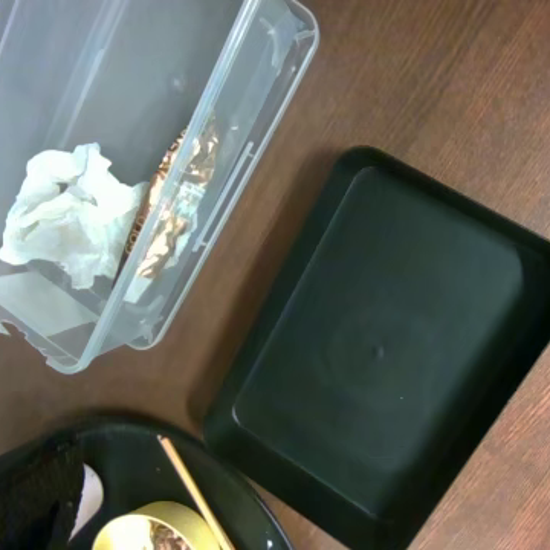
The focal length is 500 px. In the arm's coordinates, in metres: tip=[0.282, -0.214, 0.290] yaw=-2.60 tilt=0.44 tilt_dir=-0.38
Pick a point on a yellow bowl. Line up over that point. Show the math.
Yellow bowl: pixel (162, 517)
Spot straight below the gripper: (427, 290)
Offset right in the picture ≈ -0.214 m
Offset up in the picture ≈ -0.198 m
Picture right, in the arm's axes = (cos(yaw), sin(yaw)) = (cos(-2.60), sin(-2.60)) = (-0.857, -0.516)
Picture up, in the arm's axes = (-sin(yaw), cos(yaw)) = (0.516, -0.857)
Move = offset right · picture right + offset up · picture up = -0.214 · (-0.857, -0.516) + (-0.198) · (0.516, -0.857) = (0.081, 0.280) m
Goal = tip + move = (0.282, -0.214) + (0.081, 0.280) = (0.363, 0.066) m
Distance to move = √(0.081² + 0.280²) = 0.291 m
Lined up before the move (within 0.02 m)? 0.291 ≥ 0.02, so no
